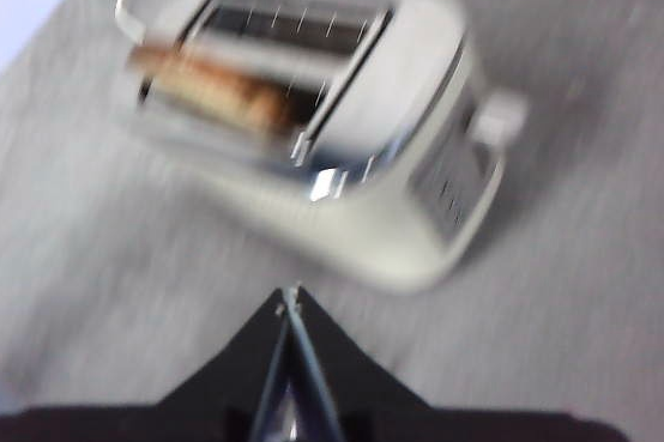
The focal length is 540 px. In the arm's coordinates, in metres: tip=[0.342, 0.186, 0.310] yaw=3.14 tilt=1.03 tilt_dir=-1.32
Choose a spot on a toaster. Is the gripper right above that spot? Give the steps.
Toaster: pixel (380, 181)
Going straight down, the gripper lands: below the picture
Error right in the picture ≈ 0.003 m
Error up in the picture ≈ 0.118 m
Picture right, in the arm's axes = (cos(yaw), sin(yaw)) = (cos(3.14), sin(3.14)) = (-1.000, 0.002)
Picture up, in the arm's axes = (-sin(yaw), cos(yaw)) = (-0.002, -1.000)
Move = error right × picture right + error up × picture up = 0.003 × (-1.000, 0.002) + 0.118 × (-0.002, -1.000) = (-0.003, -0.118) m
Target = tip + move = (0.342, 0.186) + (-0.003, -0.118) = (0.339, 0.068) m
Length of the move = √((-0.003)² + (-0.118)²) = 0.118 m
Lined up (within 0.02 m)? 0.118 ≥ 0.02, so no
